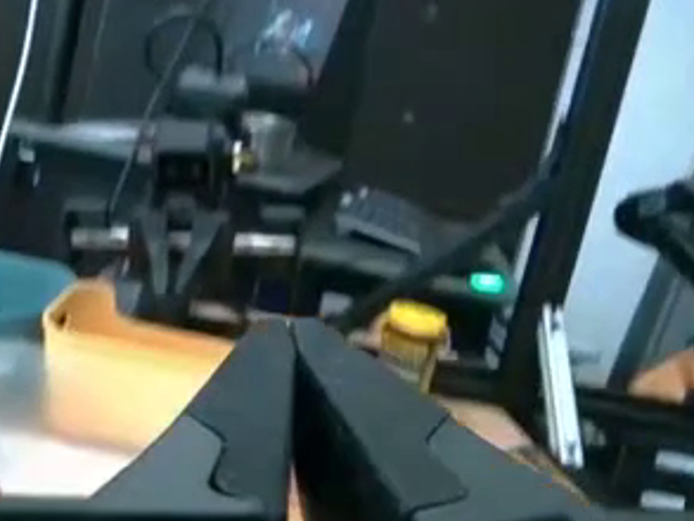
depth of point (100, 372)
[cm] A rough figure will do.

51

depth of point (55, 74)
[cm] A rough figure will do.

110

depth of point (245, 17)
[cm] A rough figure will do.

116

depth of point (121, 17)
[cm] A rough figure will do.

168

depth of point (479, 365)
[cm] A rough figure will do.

87

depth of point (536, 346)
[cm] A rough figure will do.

82

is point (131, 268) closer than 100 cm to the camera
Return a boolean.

true

